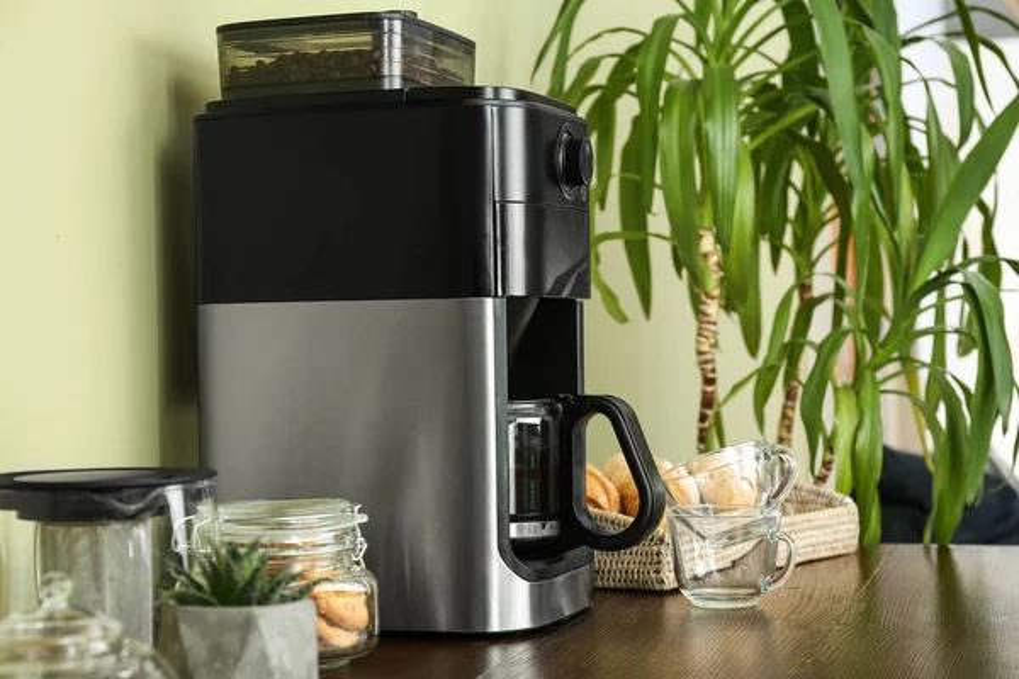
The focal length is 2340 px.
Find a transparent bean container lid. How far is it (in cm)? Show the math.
Pixel: (338, 53)
Opposite edges: (219, 56), (471, 50)
Span in the image = sqrt((471 - 219)**2 + (56 - 50)**2) = 252 px
Physical span ~ 17.7 cm
Depth = focal length * physical span / span in the image = 2340 * 17.7 / 252 = 164.4 cm
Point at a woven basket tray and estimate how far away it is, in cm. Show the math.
Pixel: (799, 521)
Opposite edges: (595, 566), (856, 518)
Span in the image = sqrt((856 - 595)**2 + (566 - 518)**2) = 265 px
Physical span ~ 22.4 cm
Depth = focal length * physical span / span in the image = 2340 * 22.4 / 265 = 197.8 cm
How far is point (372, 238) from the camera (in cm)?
158.8
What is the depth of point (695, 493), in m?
1.816
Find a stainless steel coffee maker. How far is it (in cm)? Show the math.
Pixel: (405, 313)
Opposite edges: (308, 22), (512, 628)
Span in the image = sqrt((512 - 308)**2 + (628 - 22)**2) = 639 px
Physical span ~ 43.6 cm
Depth = focal length * physical span / span in the image = 2340 * 43.6 / 639 = 159.7 cm
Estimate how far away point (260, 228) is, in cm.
161.8
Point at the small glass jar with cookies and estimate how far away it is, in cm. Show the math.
Pixel: (316, 562)
Opposite edges: (269, 501), (376, 644)
Span in the image = sqrt((376 - 269)**2 + (644 - 501)**2) = 179 px
Physical span ~ 11.2 cm
Depth = focal length * physical span / span in the image = 2340 * 11.2 / 179 = 146.4 cm
